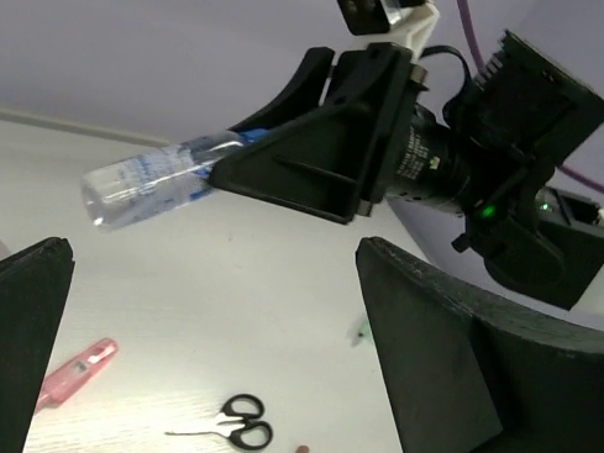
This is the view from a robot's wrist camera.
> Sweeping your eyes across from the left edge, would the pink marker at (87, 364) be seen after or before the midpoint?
Before.
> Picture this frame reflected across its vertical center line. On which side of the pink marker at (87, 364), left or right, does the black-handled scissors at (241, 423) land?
Left.
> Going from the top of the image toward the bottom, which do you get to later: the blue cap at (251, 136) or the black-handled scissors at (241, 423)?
The black-handled scissors.
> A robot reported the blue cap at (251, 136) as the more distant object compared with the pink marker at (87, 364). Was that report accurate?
No.
